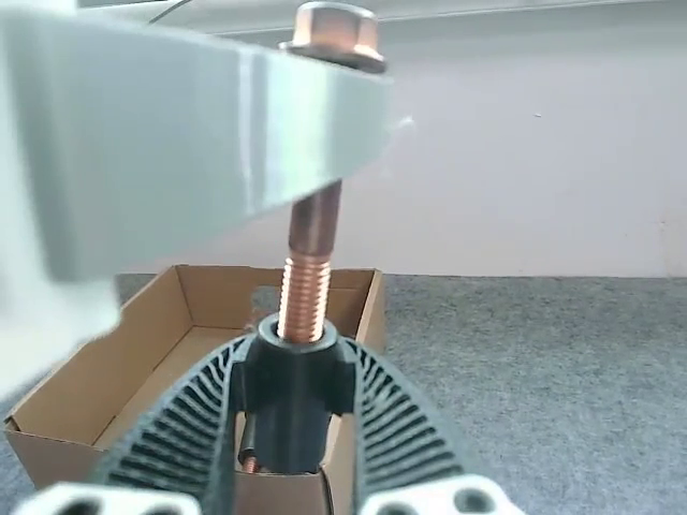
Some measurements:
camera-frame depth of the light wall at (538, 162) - 41.6 cm
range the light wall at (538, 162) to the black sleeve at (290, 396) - 37.0 cm
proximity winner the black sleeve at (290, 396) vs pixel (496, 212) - the black sleeve at (290, 396)
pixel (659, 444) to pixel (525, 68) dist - 28.2 cm
